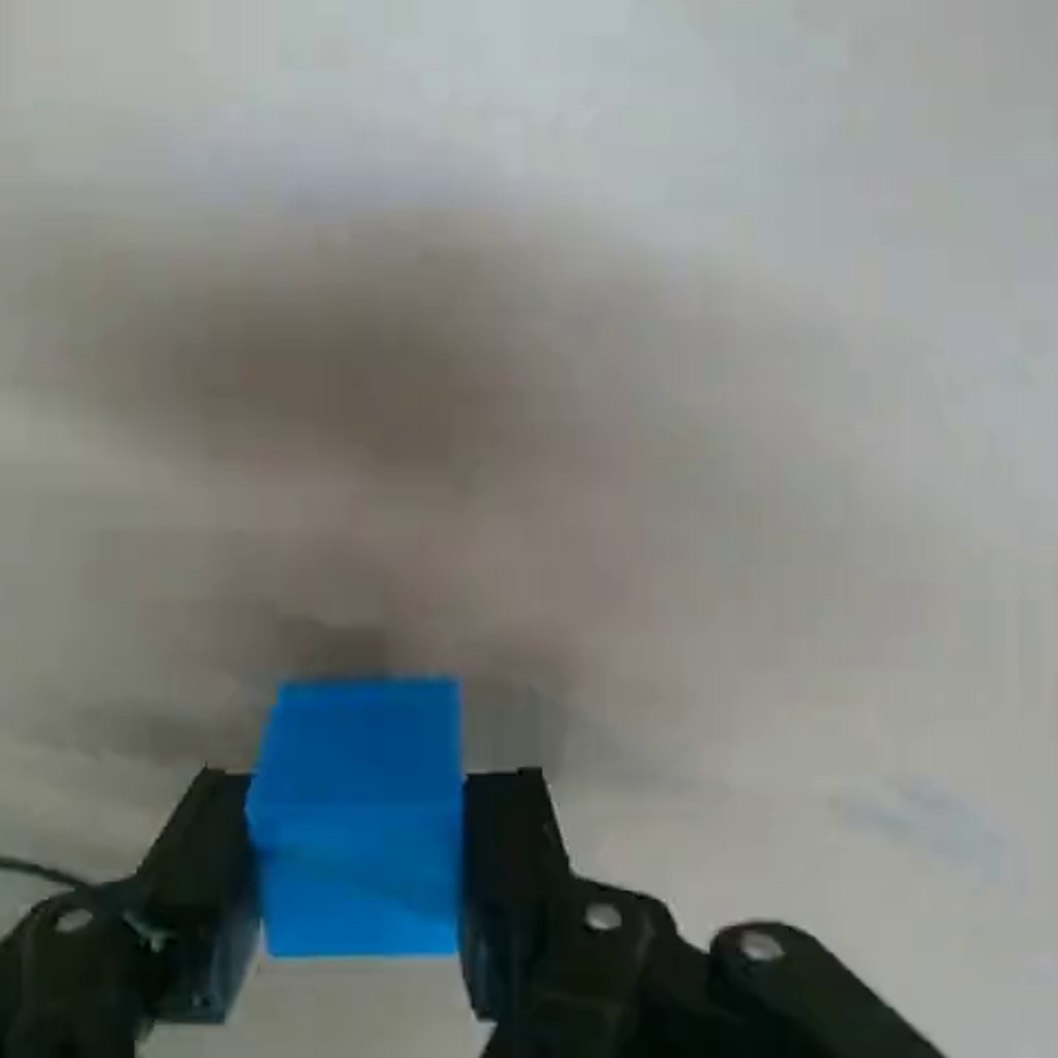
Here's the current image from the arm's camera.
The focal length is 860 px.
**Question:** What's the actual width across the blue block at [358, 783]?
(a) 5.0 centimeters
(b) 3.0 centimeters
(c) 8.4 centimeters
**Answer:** (b) 3.0 centimeters

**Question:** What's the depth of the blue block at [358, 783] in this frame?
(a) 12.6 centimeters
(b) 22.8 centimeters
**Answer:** (a) 12.6 centimeters

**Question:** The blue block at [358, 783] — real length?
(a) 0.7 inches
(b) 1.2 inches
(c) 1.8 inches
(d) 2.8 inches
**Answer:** (c) 1.8 inches

